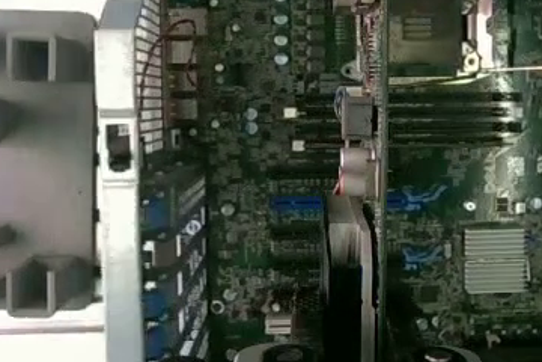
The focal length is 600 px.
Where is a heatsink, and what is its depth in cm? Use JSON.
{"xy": [496, 260], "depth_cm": 40.4}
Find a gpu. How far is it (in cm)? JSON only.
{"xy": [357, 260], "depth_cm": 14.0}
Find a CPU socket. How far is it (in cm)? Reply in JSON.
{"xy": [425, 26], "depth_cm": 39.9}
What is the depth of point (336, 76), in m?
0.400
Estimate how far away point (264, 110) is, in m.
0.398
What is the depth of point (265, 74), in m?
0.399
